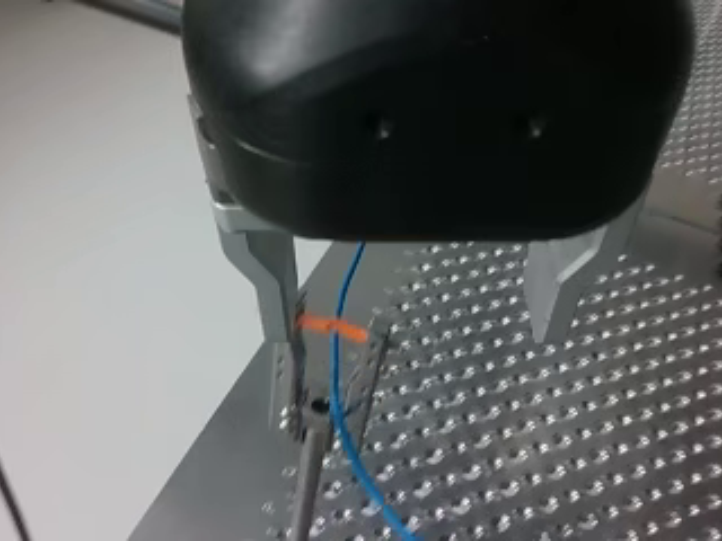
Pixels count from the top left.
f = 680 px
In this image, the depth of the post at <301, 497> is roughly 25.1 cm.
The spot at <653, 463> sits 36.7 cm from the camera.
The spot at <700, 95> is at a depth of 67.3 cm.
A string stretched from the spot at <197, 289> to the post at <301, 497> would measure 19.8 cm.
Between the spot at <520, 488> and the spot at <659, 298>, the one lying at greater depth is the spot at <659, 298>.
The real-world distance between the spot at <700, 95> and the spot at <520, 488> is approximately 50.1 cm.
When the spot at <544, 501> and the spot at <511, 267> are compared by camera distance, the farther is the spot at <511, 267>.
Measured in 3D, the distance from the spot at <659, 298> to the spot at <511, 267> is 10.1 cm.
